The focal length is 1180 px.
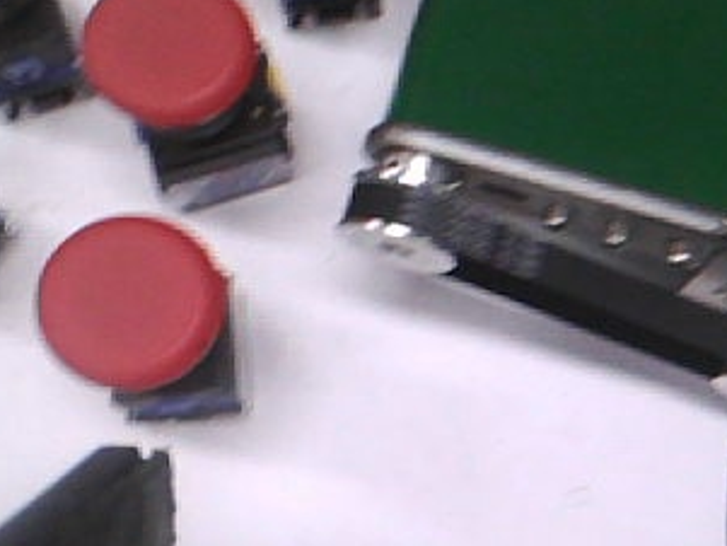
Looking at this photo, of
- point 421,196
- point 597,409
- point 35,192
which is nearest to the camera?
point 421,196

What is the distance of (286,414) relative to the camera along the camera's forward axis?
0.319m

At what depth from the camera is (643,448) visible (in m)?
0.312

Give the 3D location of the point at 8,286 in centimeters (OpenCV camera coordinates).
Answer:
(-9.6, 0.3, 33.3)

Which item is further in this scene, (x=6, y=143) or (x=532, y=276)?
(x=6, y=143)

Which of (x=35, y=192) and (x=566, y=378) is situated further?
(x=35, y=192)

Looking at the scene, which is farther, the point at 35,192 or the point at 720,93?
the point at 35,192

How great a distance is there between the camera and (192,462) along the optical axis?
1.042 feet

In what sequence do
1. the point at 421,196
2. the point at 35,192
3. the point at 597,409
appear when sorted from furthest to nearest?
the point at 35,192 → the point at 597,409 → the point at 421,196

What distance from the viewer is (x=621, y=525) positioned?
0.307 metres

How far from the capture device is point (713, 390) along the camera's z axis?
1.032 feet

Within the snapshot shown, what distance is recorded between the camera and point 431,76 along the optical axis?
0.266m

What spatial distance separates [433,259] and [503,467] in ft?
0.250

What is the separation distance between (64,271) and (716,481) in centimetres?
17.4

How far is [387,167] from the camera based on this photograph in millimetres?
261

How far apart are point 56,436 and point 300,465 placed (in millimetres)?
65

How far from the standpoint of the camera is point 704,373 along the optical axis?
28.2 cm

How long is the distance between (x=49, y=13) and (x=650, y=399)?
0.615 feet

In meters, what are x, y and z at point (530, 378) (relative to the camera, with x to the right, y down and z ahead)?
(0.045, 0.028, 0.318)

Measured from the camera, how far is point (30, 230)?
13.26 inches

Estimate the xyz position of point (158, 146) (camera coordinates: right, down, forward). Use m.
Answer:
(-0.051, -0.032, 0.301)

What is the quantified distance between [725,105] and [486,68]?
2.15 inches
